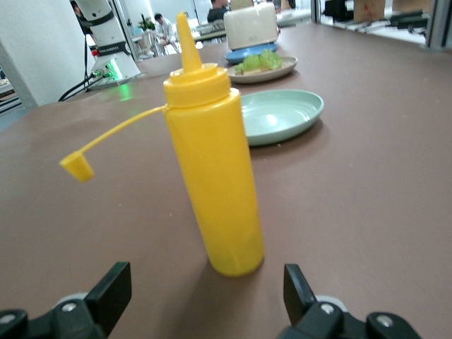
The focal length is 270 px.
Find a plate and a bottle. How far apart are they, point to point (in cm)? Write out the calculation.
Plate: pixel (277, 116), depth ≈ 45.8 cm
Bottle: pixel (203, 114), depth ≈ 14.3 cm
Gap across the image ≈ 11.4 cm
Depth gap = 45.8 − 14.3 = 31.5 cm
Total distance = √(gap across the image² + depth gap²) = √(11.4² + 31.5²) = 33.5 cm
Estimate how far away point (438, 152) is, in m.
0.29
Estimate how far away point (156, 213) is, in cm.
30.1
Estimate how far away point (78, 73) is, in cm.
141.2
